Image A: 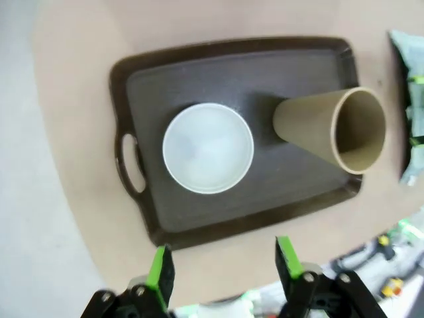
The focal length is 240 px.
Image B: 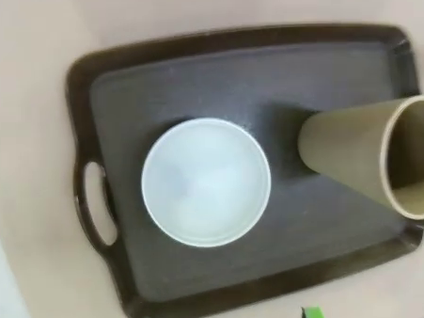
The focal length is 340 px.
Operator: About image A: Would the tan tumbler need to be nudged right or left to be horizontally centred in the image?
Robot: Left.
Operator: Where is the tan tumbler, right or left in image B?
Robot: Right.
